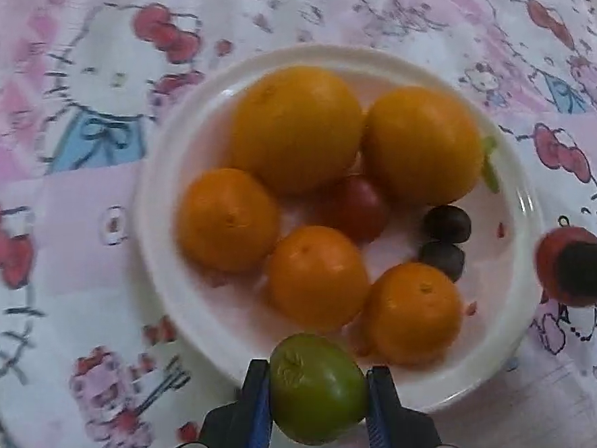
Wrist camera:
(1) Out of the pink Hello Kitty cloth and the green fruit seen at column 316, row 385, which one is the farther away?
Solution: The pink Hello Kitty cloth.
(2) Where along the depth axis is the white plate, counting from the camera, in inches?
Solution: 6.4 in.
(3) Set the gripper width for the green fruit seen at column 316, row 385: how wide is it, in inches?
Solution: 1.0 in.
